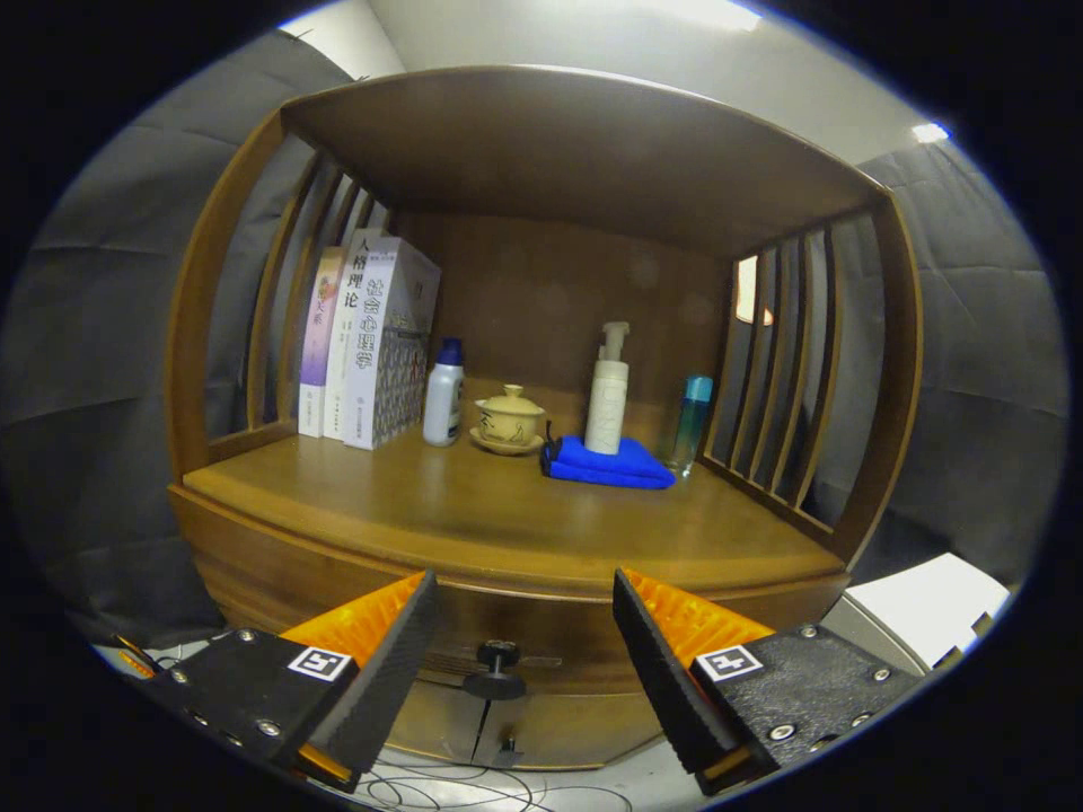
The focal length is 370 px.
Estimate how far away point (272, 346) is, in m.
0.296
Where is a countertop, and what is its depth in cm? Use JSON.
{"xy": [494, 519], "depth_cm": 25.4}
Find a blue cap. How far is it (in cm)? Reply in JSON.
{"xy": [451, 352], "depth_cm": 39.4}
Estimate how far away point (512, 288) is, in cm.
48.5
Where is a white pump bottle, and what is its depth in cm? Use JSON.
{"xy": [608, 393], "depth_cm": 42.7}
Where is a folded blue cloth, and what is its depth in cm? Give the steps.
Position in the image: (608, 465)
Edges: (541, 455), (663, 465)
Size in pixels = sqrt((663 - 541)**2 + (465 - 455)**2) = 122 px
Real size ~ 13.0 cm
Distance = focal length * real size / size in pixels = 370 * 13.0 / 122 = 39.4 cm
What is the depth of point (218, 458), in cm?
23.5
